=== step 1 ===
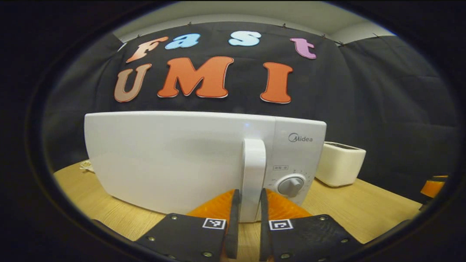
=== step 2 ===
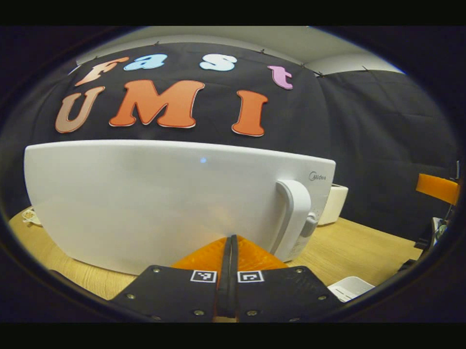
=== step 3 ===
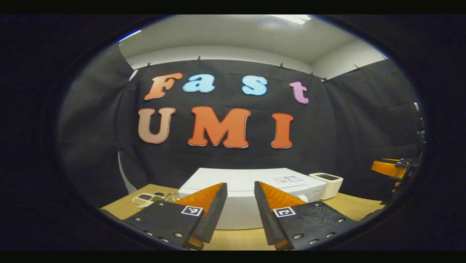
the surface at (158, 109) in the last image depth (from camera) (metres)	0.76
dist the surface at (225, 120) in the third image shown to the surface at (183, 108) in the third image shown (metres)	0.31
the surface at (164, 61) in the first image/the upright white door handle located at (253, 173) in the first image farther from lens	surface at (164, 61) in the first image
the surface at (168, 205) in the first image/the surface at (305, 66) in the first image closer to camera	surface at (168, 205) in the first image
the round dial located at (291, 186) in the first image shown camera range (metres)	0.16
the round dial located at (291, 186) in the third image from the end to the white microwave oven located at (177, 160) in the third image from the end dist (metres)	0.15
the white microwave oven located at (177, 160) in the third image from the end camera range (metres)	0.16
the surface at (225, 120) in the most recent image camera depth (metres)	0.76
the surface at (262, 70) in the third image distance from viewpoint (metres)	0.88
